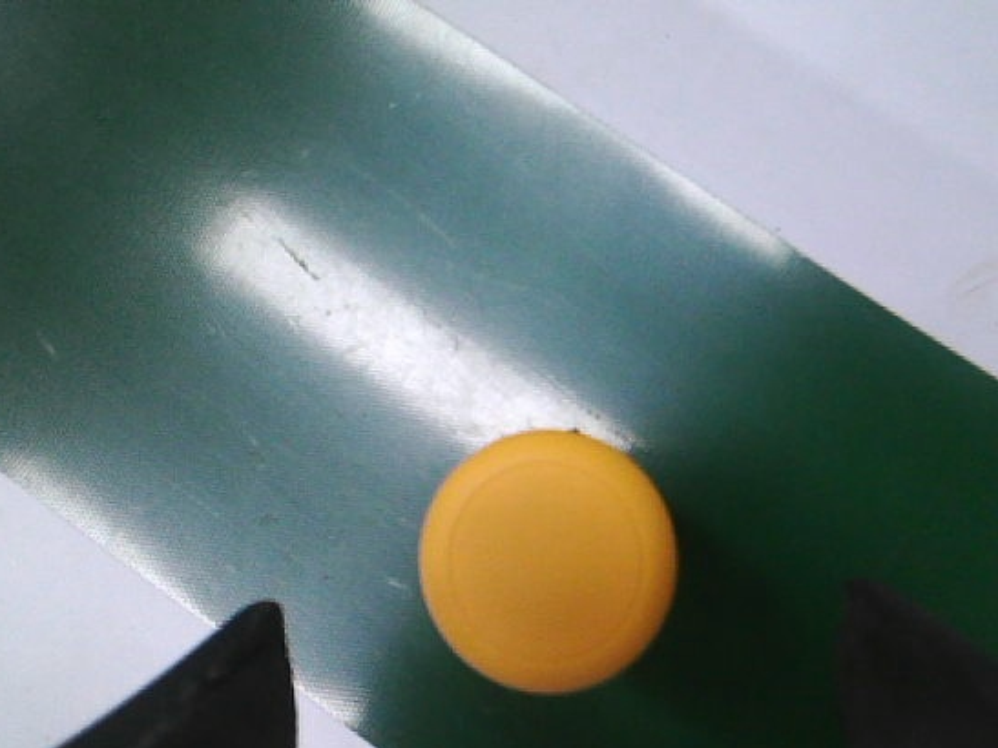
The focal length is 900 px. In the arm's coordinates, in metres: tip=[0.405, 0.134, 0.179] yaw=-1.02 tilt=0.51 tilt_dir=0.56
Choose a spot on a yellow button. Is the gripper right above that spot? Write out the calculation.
Yellow button: at (548, 539)
Spot straight below the gripper: (578, 643)
Error right in the image ≈ -0.004 m
Error up in the image ≈ 0.016 m
Image right, in the arm's axes = (cos(yaw), sin(yaw)) = (cos(-1.02), sin(-1.02)) = (0.523, -0.852)
Image up, in the arm's axes = (-sin(yaw), cos(yaw)) = (0.852, 0.523)
Move = error right · image right + error up · image up = -0.004 · (0.523, -0.852) + 0.016 · (0.852, 0.523) = (0.012, 0.012) m
Goal = tip + move = (0.405, 0.134) + (0.012, 0.012) = (0.417, 0.146) m
Length of the move = √(0.012² + 0.012²) = 0.017 m
Lined up (within 0.02 m)? 0.017 < 0.02, so yes
